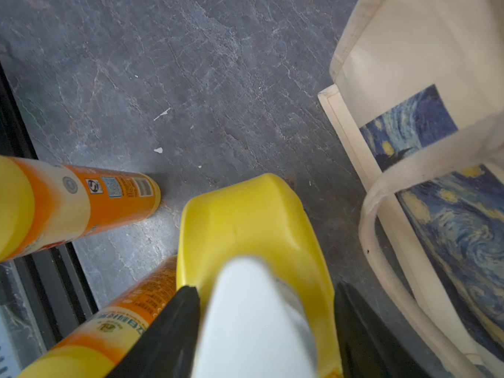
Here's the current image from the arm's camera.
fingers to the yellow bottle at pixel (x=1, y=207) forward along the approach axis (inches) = 1.1
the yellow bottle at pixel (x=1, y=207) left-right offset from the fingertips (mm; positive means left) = 124
